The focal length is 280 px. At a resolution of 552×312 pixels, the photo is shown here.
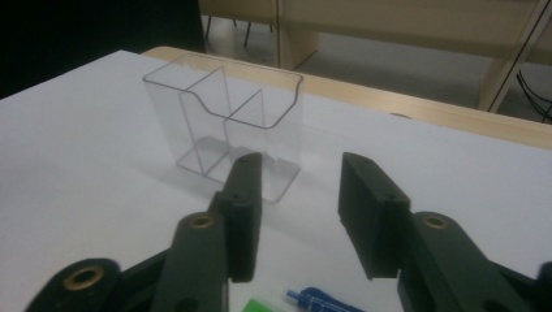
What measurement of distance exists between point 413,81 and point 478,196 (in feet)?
5.791

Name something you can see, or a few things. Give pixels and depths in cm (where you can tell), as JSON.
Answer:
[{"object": "clear divided holder", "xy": [224, 124]}, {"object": "blue pen", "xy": [319, 303]}, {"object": "white table", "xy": [80, 161], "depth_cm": 31.8}, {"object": "green highlighter", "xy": [261, 306]}]

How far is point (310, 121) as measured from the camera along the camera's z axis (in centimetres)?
35.8

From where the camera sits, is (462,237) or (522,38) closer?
(462,237)

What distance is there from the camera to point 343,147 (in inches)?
12.52

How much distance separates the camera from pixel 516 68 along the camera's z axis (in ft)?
4.086

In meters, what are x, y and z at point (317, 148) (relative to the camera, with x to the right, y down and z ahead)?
(0.047, -0.008, 0.319)

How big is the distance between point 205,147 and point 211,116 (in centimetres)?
4.4

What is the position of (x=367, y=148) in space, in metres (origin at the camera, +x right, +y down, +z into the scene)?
(0.103, -0.008, 0.315)

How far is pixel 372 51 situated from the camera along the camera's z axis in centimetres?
217.8

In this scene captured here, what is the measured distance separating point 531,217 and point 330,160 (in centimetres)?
17.8

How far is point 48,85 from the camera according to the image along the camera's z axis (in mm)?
463

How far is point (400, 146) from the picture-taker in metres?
0.315

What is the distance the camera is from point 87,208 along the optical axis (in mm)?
266

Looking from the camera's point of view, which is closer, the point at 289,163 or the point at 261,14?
the point at 289,163

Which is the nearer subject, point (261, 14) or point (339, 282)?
point (339, 282)

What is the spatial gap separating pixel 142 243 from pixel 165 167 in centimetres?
9.4

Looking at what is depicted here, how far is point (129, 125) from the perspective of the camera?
369mm
